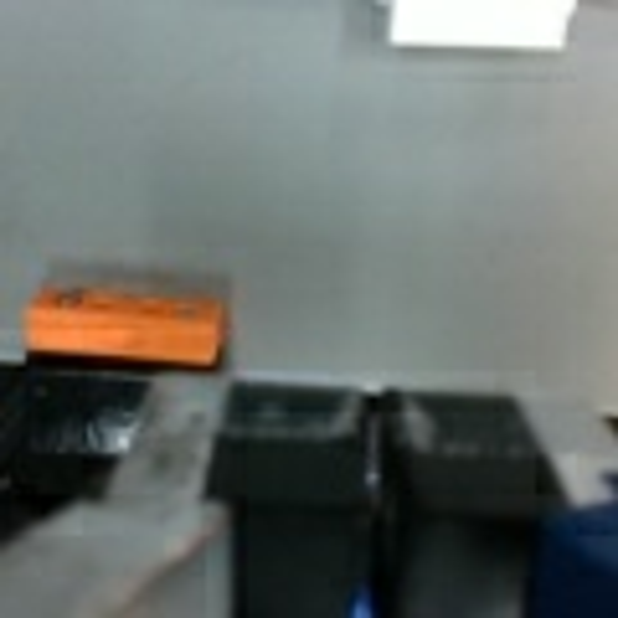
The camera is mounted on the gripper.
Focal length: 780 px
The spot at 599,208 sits 0.230 m from the camera.
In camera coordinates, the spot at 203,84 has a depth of 0.220 m.
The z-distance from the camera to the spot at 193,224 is 0.236 m.
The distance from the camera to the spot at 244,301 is 0.247 m.
